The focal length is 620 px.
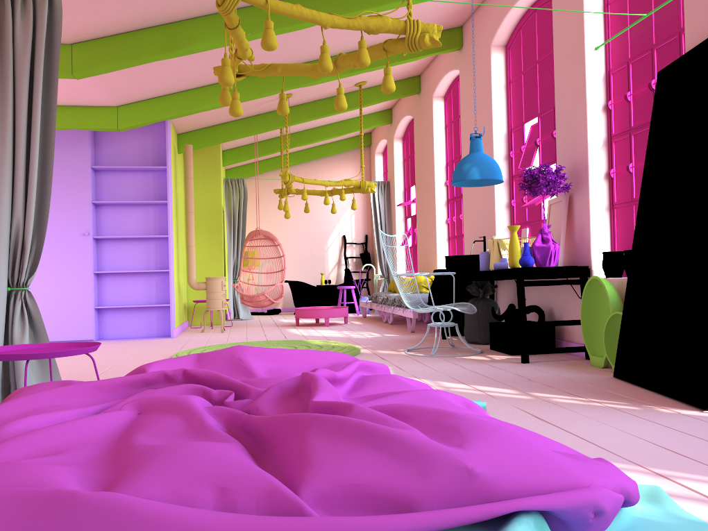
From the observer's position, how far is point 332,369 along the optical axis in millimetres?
2579

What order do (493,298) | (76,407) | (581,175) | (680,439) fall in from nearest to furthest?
1. (76,407)
2. (680,439)
3. (581,175)
4. (493,298)

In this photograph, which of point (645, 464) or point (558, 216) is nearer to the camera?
point (645, 464)

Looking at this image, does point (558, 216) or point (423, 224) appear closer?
point (558, 216)

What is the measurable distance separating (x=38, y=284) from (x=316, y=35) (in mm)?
4794

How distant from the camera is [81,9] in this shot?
5.01 m

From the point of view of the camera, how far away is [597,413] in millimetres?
3324

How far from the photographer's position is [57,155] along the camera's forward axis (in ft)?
26.8

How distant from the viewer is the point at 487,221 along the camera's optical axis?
25.1 ft

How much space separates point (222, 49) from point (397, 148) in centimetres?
603

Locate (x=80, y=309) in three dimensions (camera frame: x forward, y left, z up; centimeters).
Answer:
(816, 362, -58)

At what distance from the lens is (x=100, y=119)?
296 inches

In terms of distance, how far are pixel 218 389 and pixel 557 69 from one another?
504cm

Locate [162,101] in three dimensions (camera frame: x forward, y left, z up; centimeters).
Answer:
(764, 238, 203)

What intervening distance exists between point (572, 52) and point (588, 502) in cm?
511

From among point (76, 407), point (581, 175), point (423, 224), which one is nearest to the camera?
point (76, 407)

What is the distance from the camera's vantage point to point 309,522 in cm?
113

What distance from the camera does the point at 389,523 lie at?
3.83 feet

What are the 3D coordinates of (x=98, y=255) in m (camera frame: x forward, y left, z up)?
(8.45, 3.50, 0.13)

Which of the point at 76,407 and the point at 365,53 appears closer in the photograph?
the point at 76,407

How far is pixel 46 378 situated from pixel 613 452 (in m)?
3.22

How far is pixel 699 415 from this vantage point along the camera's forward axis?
10.5 ft

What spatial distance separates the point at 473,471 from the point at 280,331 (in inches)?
310
